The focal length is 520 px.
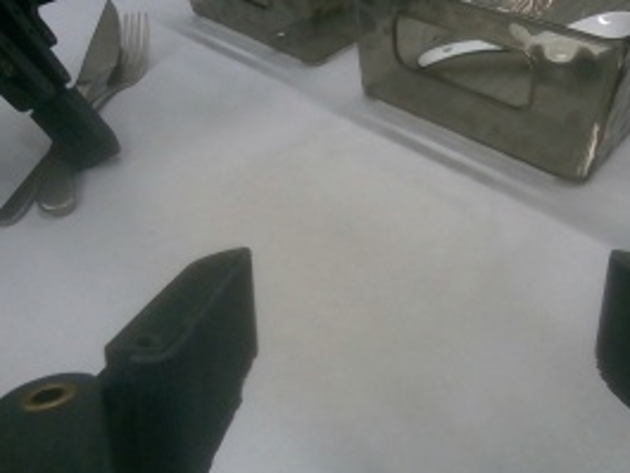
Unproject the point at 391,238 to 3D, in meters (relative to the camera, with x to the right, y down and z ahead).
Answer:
(0.036, 0.001, 0.241)

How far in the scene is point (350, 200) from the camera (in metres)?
0.263

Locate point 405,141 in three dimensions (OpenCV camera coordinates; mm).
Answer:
(52, -54, 290)

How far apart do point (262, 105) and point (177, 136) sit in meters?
0.055

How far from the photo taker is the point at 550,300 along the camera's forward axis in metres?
0.204

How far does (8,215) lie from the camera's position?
0.291m

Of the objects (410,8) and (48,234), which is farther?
(48,234)

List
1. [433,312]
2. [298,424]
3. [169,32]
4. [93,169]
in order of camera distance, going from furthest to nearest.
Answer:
[169,32] > [93,169] > [433,312] > [298,424]

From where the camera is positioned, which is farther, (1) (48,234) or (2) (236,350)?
(1) (48,234)

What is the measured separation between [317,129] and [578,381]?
19.9 centimetres

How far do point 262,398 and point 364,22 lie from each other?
0.206m

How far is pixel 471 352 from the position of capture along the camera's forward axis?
19.4 centimetres

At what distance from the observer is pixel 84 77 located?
0.384 meters

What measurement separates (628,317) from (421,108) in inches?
8.83

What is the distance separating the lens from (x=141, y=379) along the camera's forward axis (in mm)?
67

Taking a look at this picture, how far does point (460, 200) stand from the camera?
251 mm

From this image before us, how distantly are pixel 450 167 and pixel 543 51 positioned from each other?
75 millimetres

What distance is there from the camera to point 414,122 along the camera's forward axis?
0.299 m

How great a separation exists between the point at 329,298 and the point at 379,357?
36mm

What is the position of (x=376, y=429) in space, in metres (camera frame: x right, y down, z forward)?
(0.022, 0.068, 0.180)

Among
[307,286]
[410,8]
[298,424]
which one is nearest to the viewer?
[298,424]

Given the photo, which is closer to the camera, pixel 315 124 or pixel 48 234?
pixel 48 234

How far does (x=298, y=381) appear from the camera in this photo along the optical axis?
198 millimetres
